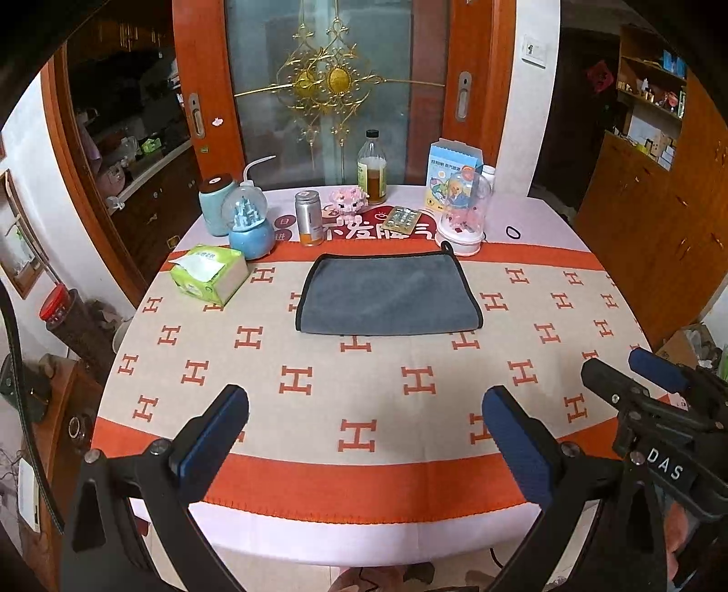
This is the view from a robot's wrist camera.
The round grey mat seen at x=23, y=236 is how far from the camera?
Not visible
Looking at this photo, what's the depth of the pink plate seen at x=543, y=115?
Pink plate not visible
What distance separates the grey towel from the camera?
472 millimeters
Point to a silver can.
x=309, y=219
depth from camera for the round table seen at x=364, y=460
312 millimeters
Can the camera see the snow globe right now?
Yes
